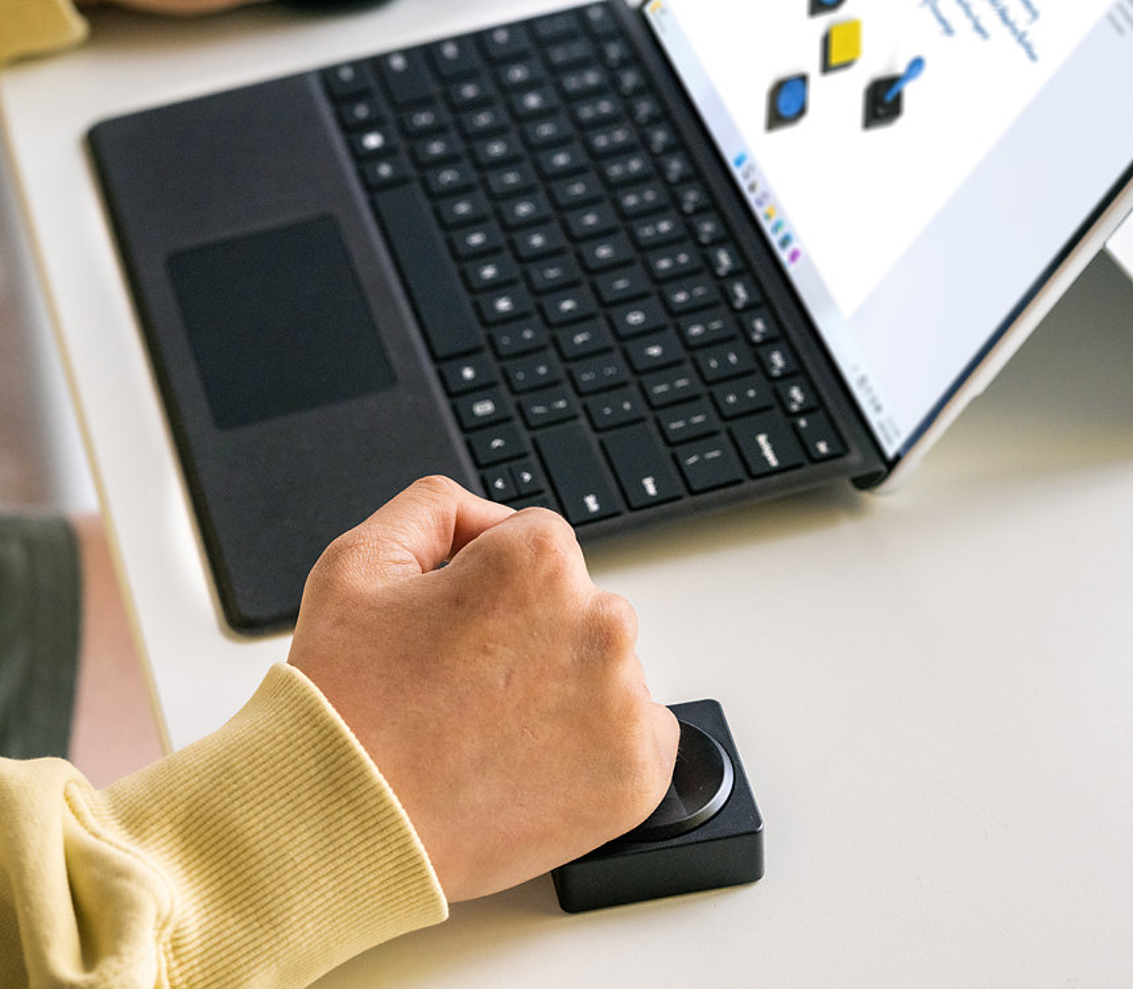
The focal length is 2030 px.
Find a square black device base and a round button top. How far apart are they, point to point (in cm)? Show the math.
Square black device base: at (678, 853), depth ≈ 51.3 cm
Round button top: at (690, 789), depth ≈ 52.6 cm
Gap in the image plane ≈ 1.5 cm
Depth gap = 52.6 - 51.3 = 1.3 cm
Straight-line distance = √(gap in the image plane² + depth gap²) = √(1.5² + 1.3²) = 2.0 cm
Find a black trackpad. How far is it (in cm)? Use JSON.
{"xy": [277, 322], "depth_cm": 64.8}
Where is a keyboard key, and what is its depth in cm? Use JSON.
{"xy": [428, 274], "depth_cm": 66.3}
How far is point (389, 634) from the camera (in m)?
0.529
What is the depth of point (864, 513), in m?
0.615
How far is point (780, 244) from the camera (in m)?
0.653
